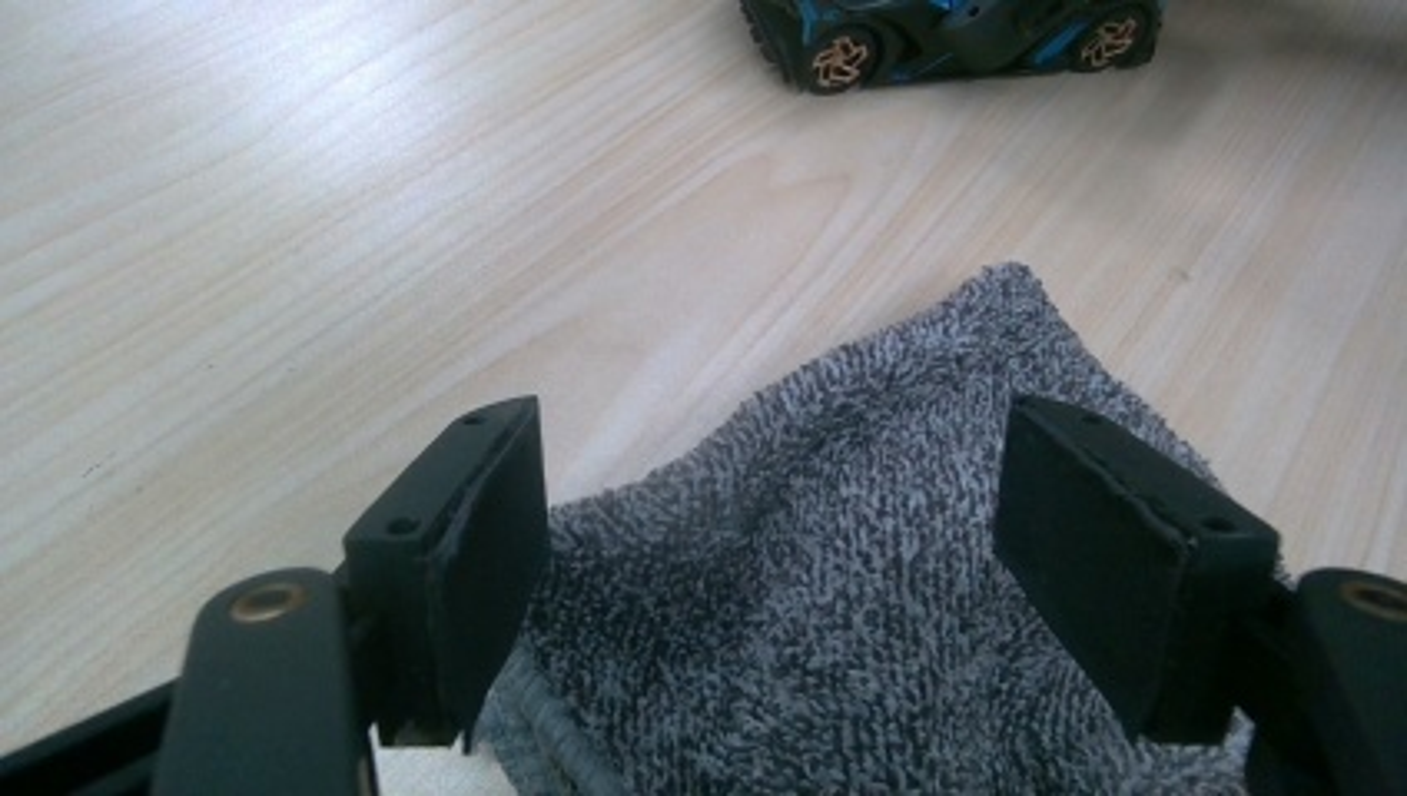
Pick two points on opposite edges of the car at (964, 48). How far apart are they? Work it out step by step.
Real size ≈ 12.8 cm
Opposite edges: (761, 48), (1153, 48)
Size in the image = 1153 − 761 = 392 px
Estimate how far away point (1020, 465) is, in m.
0.095
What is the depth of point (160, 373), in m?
0.159
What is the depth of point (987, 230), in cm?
19.9
